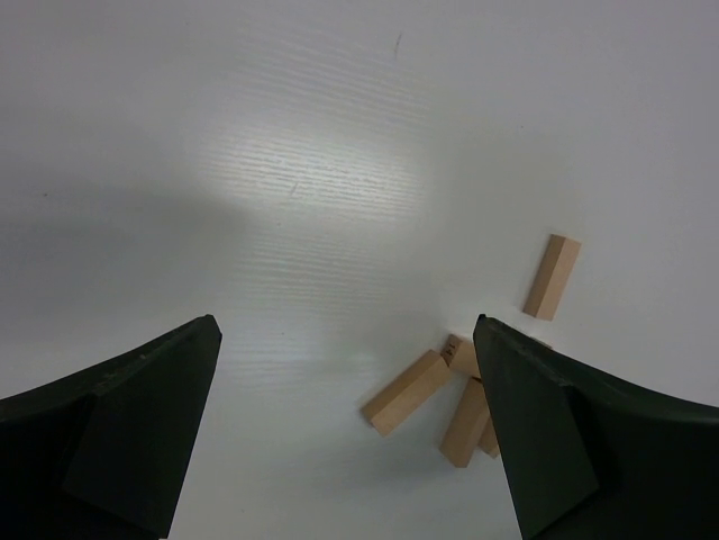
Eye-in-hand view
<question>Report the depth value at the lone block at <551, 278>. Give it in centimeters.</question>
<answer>The lone block at <551, 278> sits about 38.4 cm away.</answer>
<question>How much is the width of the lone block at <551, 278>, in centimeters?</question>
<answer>2.9 cm</answer>
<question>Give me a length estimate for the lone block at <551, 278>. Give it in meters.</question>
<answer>I'd guess 0.073 m.</answer>
